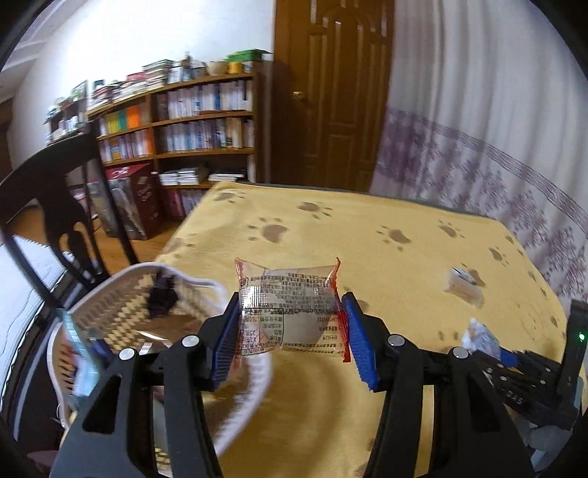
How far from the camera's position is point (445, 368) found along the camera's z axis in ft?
0.188

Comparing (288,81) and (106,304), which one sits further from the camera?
(288,81)

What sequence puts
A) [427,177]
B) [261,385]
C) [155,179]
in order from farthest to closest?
[155,179] > [427,177] > [261,385]

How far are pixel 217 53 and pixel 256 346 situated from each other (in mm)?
1825

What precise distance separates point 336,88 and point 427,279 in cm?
149.8

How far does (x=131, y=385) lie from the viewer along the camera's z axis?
0.151ft

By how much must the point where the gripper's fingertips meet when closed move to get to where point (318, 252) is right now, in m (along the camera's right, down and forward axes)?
(0.040, -0.018, 0.202)

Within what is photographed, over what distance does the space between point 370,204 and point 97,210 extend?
199.8 centimetres

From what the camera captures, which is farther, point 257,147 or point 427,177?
point 257,147

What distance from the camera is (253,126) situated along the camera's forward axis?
1319mm

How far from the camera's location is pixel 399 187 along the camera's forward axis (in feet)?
4.248

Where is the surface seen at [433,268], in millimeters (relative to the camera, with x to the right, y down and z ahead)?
(234, 45, 318)

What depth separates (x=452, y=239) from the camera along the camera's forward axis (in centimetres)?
38.3

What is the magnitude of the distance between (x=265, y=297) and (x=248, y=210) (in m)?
0.311

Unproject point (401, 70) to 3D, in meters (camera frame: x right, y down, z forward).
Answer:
(0.648, -1.005, 0.938)

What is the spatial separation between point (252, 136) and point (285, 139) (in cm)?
29.1

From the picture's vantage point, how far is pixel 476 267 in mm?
317

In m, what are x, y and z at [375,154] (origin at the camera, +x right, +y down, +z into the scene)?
(0.633, -0.651, 1.551)

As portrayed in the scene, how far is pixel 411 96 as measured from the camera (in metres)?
0.963

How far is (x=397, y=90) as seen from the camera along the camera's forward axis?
1.033 m

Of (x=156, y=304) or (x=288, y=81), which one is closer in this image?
(x=156, y=304)

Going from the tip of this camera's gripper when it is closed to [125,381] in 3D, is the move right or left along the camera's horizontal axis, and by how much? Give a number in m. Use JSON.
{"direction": "left", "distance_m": 0.053}

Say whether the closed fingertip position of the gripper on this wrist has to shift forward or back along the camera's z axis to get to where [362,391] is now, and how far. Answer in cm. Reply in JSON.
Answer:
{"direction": "forward", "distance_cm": 4.8}

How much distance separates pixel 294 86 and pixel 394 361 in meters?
1.664

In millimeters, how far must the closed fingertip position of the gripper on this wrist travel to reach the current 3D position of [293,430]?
133

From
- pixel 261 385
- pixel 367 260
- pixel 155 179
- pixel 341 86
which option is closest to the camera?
pixel 261 385

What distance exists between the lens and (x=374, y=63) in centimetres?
114.1
